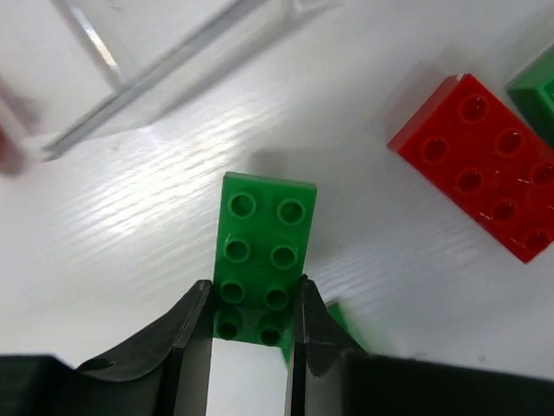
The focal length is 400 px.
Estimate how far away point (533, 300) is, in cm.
16.5
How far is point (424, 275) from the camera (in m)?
0.166
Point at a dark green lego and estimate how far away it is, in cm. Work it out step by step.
Pixel: (267, 213)
Endpoints: (216, 253), (303, 266)
Apparent size = √((303 − 216)² + (266 − 253)²) = 88 px
Actual size ≈ 3.0 cm
Distance from the camera = focal length × actual size / apparent size = 400 × 3.0 / 88 = 13.6 cm
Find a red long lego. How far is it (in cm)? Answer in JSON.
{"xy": [471, 146], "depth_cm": 12.9}
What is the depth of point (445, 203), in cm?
15.5
